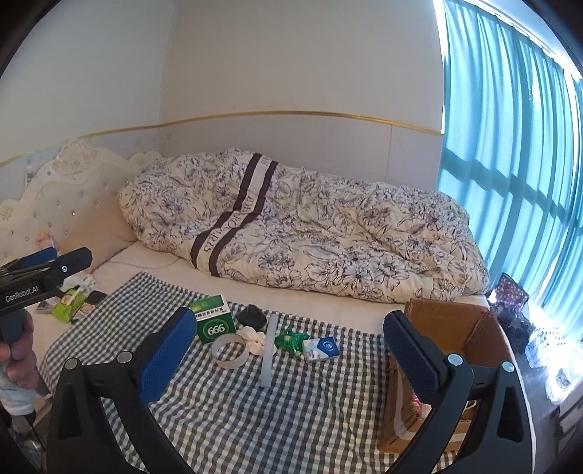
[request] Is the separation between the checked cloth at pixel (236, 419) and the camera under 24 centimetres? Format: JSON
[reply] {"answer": false}
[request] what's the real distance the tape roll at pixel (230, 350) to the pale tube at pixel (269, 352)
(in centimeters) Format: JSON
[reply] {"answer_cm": 9.6}
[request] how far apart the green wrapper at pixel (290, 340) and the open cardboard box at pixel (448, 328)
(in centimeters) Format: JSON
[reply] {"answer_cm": 36.8}
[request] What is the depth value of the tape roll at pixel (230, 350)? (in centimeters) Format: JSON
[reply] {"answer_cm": 46.4}
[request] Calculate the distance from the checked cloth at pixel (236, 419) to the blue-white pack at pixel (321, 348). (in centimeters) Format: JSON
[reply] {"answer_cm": 23.6}
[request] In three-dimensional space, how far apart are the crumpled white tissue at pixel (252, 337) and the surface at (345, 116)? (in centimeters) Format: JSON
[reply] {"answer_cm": 121.7}
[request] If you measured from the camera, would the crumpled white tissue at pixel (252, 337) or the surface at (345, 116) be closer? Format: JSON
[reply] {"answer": "crumpled white tissue at pixel (252, 337)"}
